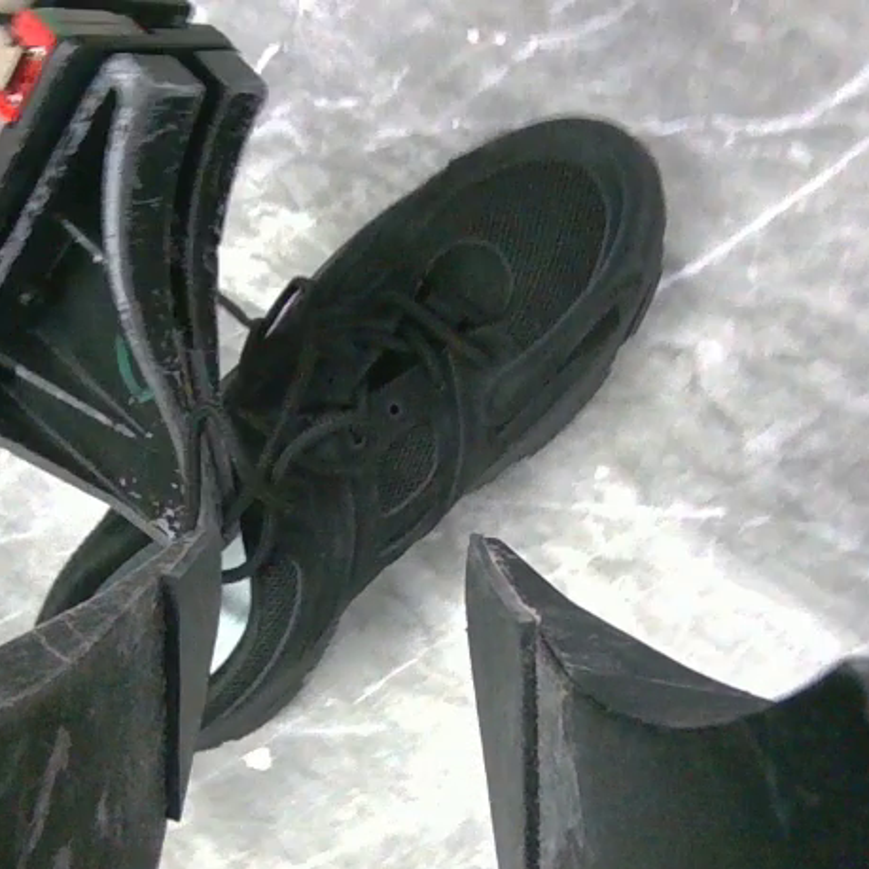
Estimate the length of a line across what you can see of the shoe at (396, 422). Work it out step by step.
True size ≈ 8.7 cm
Edges: (277, 303), (466, 491)
Size in pixels = √((466 − 277)² + (491 − 303)²) = 267 px
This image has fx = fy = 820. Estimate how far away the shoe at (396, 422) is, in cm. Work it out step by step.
Depth = focal length × true size / size in pixels = 820 × 8.7 / 267 = 26.7 cm
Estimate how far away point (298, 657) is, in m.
0.26
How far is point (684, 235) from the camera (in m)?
0.31
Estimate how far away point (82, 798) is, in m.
0.08
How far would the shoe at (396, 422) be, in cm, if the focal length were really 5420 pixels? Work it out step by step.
Depth = focal length × true size / size in pixels = 5420 × 8.7 / 267 = 176.6 cm
